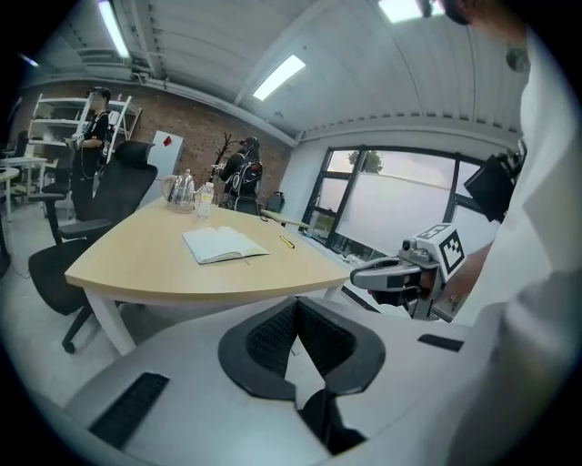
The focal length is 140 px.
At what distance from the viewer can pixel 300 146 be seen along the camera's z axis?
3396mm

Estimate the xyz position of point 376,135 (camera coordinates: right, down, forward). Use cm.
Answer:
(148.6, -172.1, 192.5)

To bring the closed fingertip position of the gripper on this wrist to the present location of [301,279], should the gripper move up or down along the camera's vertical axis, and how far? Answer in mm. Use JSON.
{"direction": "down", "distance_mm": 115}

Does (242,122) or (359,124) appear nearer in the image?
(359,124)

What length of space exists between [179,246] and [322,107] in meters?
2.989

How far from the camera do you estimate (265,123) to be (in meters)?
2.701

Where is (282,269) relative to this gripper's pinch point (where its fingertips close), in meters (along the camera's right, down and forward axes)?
(-0.048, 0.085, 0.373)

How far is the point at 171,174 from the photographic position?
188.1cm

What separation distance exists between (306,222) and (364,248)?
1.455 meters

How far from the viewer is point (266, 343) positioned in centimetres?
6.8

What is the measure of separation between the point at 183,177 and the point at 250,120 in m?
2.985

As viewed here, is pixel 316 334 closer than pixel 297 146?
Yes

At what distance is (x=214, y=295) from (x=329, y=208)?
9.149ft

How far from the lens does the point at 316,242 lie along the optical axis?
2731mm

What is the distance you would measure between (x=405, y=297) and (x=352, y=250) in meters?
2.251

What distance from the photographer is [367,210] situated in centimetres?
211.2

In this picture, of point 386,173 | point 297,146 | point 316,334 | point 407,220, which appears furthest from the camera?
point 297,146

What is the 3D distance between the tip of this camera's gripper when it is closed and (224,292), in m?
0.251

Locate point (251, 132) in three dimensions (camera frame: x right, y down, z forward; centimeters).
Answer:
(-102.1, -241.5, 283.6)

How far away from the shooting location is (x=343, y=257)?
2.192 meters

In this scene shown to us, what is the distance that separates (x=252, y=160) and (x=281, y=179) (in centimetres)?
245.1

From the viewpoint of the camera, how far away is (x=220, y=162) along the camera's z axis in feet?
8.979

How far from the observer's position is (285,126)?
9.918ft

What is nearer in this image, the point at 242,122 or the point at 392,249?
the point at 392,249

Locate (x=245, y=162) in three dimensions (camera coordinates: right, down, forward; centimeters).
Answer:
(-50.9, -74.4, 134.0)

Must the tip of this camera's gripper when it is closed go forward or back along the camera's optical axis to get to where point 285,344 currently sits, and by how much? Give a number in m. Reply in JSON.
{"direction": "back", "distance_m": 0.025}

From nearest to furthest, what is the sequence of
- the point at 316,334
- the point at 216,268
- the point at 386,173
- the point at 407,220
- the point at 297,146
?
the point at 316,334, the point at 216,268, the point at 407,220, the point at 386,173, the point at 297,146
